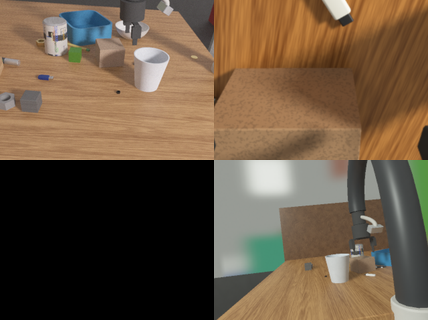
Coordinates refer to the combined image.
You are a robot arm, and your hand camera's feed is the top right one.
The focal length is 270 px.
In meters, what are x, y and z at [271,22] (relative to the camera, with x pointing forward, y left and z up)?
(0.176, 0.032, 0.037)

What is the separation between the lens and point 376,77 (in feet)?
0.65

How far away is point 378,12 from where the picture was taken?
170 millimetres

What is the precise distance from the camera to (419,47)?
18.4 centimetres

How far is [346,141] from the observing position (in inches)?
5.87

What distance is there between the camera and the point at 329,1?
0.16m

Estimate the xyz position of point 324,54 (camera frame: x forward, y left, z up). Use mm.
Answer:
(188, -2, 18)

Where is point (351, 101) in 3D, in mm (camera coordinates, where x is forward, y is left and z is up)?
(163, -18, -12)

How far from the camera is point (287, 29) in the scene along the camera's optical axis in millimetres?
178

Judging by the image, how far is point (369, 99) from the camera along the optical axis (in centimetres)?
21.0

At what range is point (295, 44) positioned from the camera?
0.604ft

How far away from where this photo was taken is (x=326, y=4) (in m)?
0.16
